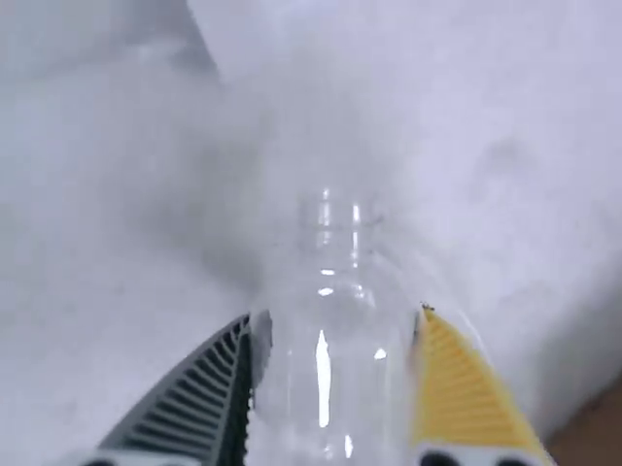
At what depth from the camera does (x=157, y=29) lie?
11.6 centimetres

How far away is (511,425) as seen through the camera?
0.083 metres

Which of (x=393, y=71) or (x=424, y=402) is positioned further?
(x=393, y=71)

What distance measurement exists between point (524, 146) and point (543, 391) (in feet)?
0.298

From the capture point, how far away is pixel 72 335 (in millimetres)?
133

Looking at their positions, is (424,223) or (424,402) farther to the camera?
(424,223)

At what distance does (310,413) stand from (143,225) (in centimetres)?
8.1

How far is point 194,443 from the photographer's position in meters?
0.080

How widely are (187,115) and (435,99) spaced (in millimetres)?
72

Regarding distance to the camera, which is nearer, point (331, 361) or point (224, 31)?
point (224, 31)

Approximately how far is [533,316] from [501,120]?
6.9cm

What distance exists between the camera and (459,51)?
0.128 m

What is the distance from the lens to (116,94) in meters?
0.119

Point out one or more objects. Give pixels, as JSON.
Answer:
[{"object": "clear bottle", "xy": [332, 244]}]

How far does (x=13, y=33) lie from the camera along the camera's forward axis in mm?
112

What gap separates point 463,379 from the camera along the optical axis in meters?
0.099

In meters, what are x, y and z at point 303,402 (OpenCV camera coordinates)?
(-0.003, 0.056, 0.145)

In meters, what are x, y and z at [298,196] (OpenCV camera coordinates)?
(-0.004, -0.011, 0.132)
